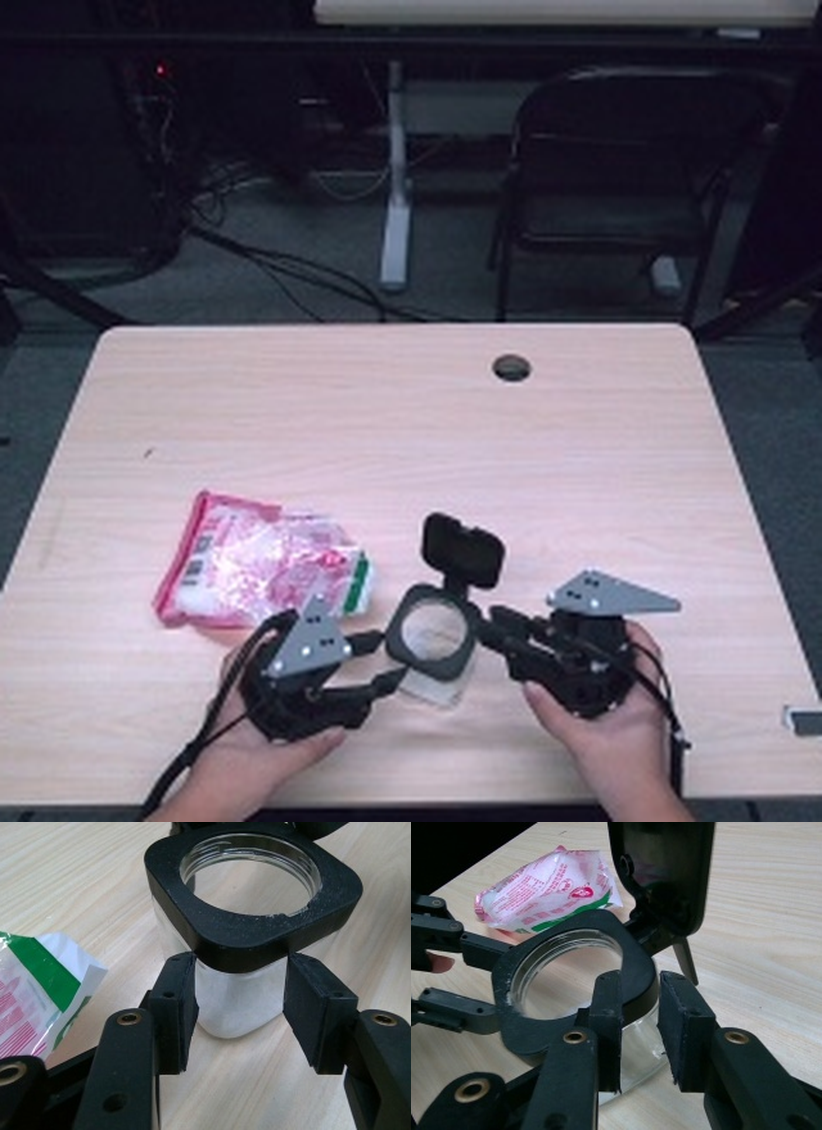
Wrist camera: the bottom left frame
more distant of the black collar seen at (247,940) / point (304,1107): point (304,1107)
point (160,1100) distance to camera (millimetres): 140
point (318,1079) camera depth (millimetres): 143
point (83,935) vs point (188,1089) farther: point (83,935)
point (271,1098) camera depth (millimetres): 139
Euclidean point (238,844)–the black collar seen at (247,940) (millimetres): 69
camera depth of point (238,844) (millimetres): 138
true distance point (83,935) to point (318,1079) (millimetres): 179
